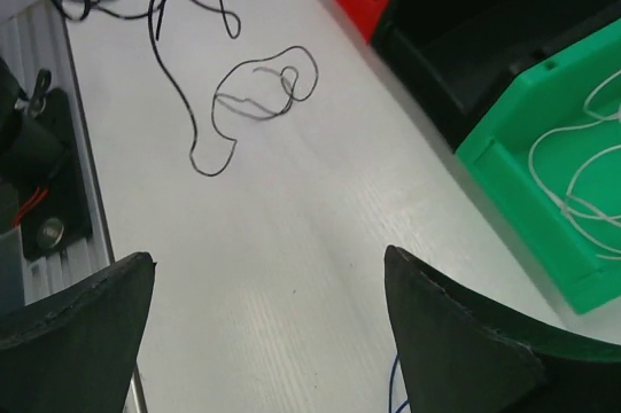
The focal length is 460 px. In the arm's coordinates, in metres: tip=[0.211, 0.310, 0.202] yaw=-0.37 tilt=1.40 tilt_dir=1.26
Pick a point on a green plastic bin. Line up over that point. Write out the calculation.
Green plastic bin: at (545, 100)
Going straight down, the gripper lands at: (357, 356)
Offset right in the image ≈ 0.133 m
Offset up in the image ≈ 0.124 m
Image right, in the arm's axes = (cos(yaw), sin(yaw)) = (cos(-0.37), sin(-0.37)) = (0.932, -0.362)
Image up, in the arm's axes = (-sin(yaw), cos(yaw)) = (0.362, 0.932)
Move = offset right × image right + offset up × image up = 0.133 × (0.932, -0.362) + 0.124 × (0.362, 0.932) = (0.169, 0.067) m
Goal = tip + move = (0.211, 0.310) + (0.169, 0.067) = (0.380, 0.377) m
Distance to move = √(0.169² + 0.067²) = 0.182 m
Already lined up (within 0.02 m)? 0.182 ≥ 0.02, so no
